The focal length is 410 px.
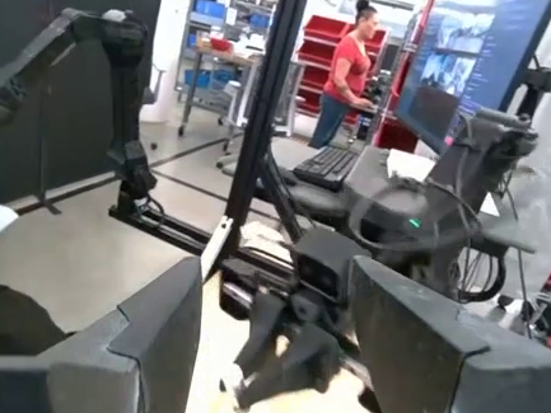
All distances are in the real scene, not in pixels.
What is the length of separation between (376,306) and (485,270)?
1552 millimetres

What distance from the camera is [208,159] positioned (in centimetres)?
399.2

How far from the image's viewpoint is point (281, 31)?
650 mm

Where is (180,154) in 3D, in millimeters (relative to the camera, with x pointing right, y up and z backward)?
(-923, 499, -3897)

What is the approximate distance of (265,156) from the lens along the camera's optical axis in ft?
2.390

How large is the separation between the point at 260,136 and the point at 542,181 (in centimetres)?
190.4

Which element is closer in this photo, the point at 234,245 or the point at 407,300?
the point at 407,300

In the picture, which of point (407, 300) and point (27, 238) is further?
point (27, 238)

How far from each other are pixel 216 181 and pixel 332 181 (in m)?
2.423

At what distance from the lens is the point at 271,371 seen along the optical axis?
29.3cm

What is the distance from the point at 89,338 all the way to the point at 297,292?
30.1 centimetres

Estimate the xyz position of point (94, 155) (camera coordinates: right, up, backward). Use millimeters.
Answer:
(-1294, 363, -2835)

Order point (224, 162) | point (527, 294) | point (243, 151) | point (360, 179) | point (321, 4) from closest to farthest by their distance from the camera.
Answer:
point (243, 151) < point (360, 179) < point (527, 294) < point (224, 162) < point (321, 4)

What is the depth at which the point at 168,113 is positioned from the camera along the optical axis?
174.06 inches

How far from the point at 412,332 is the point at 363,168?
119.1 centimetres

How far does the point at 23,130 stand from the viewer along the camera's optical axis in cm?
220.6

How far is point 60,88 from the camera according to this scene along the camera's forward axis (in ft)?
7.637

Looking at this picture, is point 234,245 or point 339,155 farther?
point 339,155

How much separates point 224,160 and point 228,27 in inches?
83.64

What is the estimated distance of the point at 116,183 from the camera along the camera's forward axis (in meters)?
3.033

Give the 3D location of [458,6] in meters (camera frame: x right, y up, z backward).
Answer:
(0.505, 0.557, -1.200)

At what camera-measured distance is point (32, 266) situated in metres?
1.893

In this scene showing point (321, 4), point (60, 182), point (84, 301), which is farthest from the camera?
point (321, 4)
